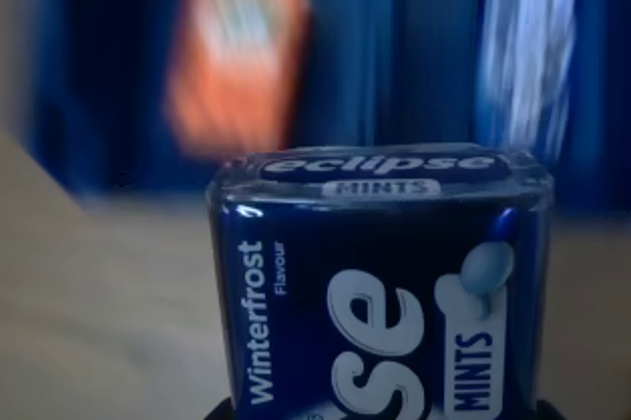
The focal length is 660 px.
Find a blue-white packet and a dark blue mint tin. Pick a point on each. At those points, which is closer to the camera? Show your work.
Blue-white packet: at (527, 3), depth ≈ 24.3 cm
Dark blue mint tin: at (380, 332), depth ≈ 7.4 cm
Depths: 7.4 < 24.3
Closer: dark blue mint tin
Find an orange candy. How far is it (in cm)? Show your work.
Pixel: (242, 33)
Opposite edges: (176, 36), (302, 50)
Span in the image = √((302 - 176)² + (50 - 36)²) = 127 px
True span ≈ 4.1 cm
Depth = focal length · true span / span in the image = 660 · 4.1 / 127 = 21.3 cm
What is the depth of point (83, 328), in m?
0.251
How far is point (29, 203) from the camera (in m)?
0.252
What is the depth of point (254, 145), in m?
0.221
